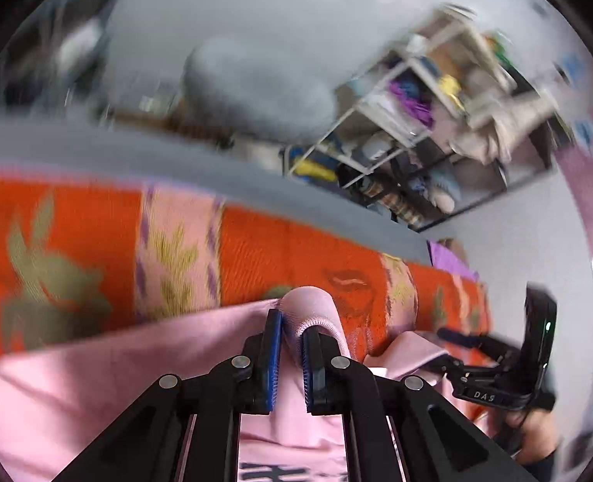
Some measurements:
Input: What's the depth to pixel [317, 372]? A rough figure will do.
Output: 7 centimeters
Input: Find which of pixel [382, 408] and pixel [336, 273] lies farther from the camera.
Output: pixel [336, 273]
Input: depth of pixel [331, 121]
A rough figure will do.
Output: 46 centimeters
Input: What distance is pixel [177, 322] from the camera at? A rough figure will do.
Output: 14 centimeters
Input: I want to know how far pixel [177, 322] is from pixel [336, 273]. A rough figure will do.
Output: 15 centimeters
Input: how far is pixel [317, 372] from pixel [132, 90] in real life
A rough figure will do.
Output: 103 centimeters
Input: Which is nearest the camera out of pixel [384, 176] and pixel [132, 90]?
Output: pixel [132, 90]
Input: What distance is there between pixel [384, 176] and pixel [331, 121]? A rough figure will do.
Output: 68 centimeters
